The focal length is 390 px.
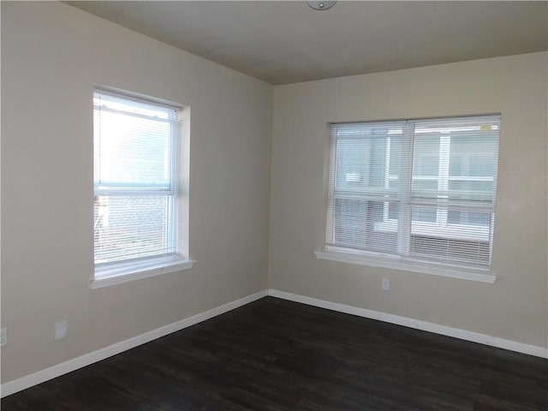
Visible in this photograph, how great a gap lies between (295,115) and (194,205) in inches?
63.7

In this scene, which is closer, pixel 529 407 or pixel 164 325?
pixel 529 407

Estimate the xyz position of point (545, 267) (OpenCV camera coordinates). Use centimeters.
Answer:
(220, 50, 318)

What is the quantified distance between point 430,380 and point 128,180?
107 inches

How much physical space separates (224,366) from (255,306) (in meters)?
1.42

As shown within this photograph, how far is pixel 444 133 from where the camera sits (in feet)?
12.0

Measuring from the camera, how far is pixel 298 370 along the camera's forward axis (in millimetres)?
2857

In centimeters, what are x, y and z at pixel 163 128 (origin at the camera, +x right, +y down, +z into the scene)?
(-97, -68, 344)

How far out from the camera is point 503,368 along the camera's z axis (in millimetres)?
2977

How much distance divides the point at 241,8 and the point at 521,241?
2.86 meters

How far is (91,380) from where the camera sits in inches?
103

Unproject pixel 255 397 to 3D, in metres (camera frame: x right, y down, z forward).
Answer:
(-0.12, 1.22, 2.48)

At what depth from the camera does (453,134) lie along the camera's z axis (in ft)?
11.9

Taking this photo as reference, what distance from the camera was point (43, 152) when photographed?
98.4 inches

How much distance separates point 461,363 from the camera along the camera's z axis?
9.98ft

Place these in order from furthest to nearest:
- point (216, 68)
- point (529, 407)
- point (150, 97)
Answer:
1. point (216, 68)
2. point (150, 97)
3. point (529, 407)

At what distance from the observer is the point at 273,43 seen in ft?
10.2

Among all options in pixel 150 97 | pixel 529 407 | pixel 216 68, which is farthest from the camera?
pixel 216 68

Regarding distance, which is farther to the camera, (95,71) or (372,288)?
(372,288)

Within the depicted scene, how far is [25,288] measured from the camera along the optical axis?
2457 millimetres

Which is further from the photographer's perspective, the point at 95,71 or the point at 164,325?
the point at 164,325

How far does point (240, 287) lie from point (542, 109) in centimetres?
324

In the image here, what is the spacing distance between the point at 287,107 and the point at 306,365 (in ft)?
9.16
